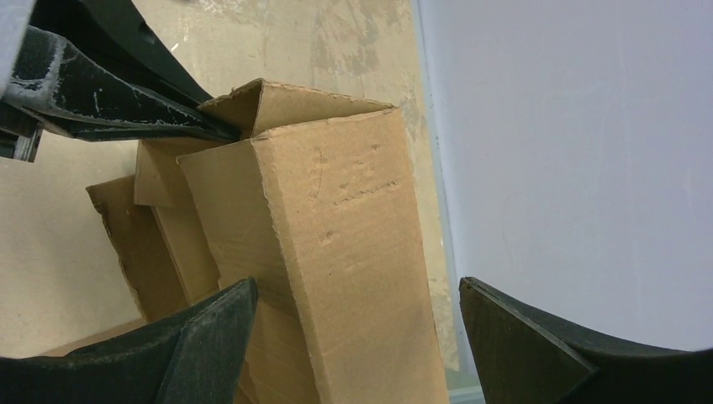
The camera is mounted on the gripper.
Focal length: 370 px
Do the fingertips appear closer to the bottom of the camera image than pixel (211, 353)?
no
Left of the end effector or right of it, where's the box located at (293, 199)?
left
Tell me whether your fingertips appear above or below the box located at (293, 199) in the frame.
below
